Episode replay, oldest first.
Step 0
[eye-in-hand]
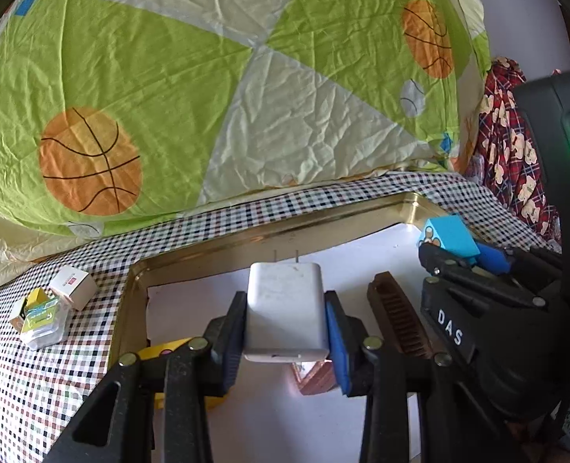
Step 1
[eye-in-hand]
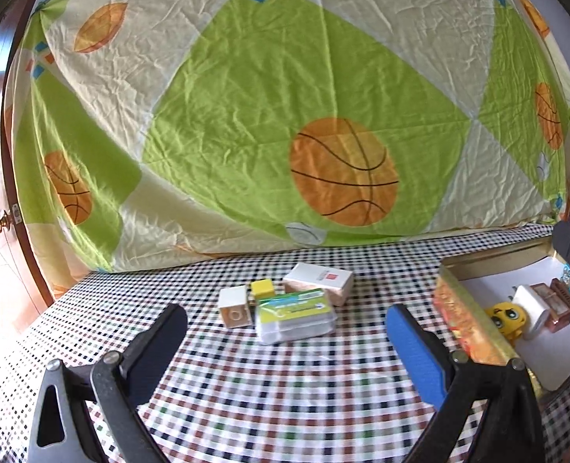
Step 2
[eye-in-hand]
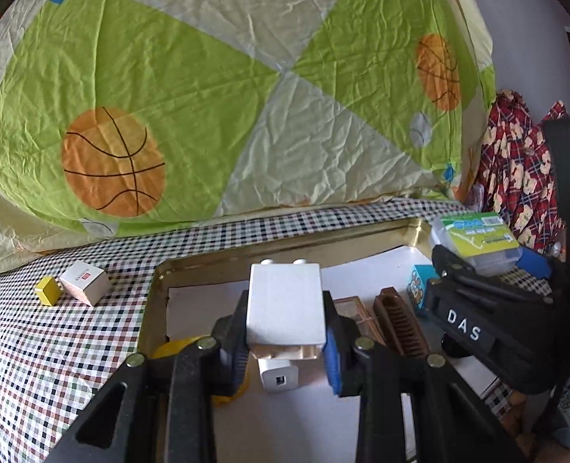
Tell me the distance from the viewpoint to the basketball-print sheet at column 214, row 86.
0.244 metres
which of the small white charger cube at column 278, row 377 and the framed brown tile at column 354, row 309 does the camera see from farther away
the framed brown tile
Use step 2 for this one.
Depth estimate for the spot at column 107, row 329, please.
0.178 metres
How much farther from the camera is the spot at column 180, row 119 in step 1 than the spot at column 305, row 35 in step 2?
0.055 metres
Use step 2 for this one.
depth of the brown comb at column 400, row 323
0.165 metres
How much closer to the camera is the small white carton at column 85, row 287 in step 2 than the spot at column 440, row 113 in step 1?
0.084 metres
